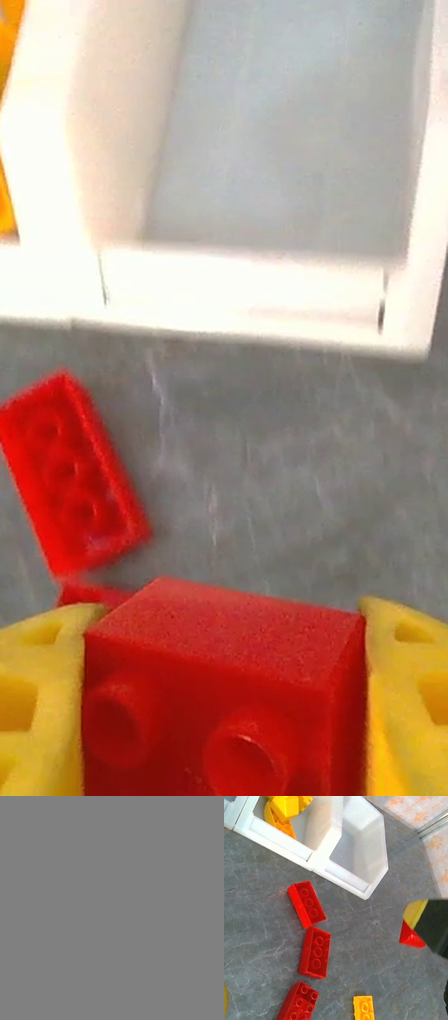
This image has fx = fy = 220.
[INFO] farther from lens, the point at column 357, row 912 or the red legos at column 315, row 952: point at column 357, row 912
[INFO] farther from lens, the point at column 287, row 1005 or the point at column 440, row 805: point at column 440, row 805
[INFO] direct distance the red legos at column 315, row 952–the point at column 362, row 922 (mm): 142
[INFO] camera range to the point at column 362, row 922 (mm): 416
[INFO] the point at column 390, row 992 distance from lens (mm): 397
[INFO] sensor-to-point at column 359, row 866 distance (mm): 439
[INFO] distance from camera to the point at column 394, row 992 (mm): 404
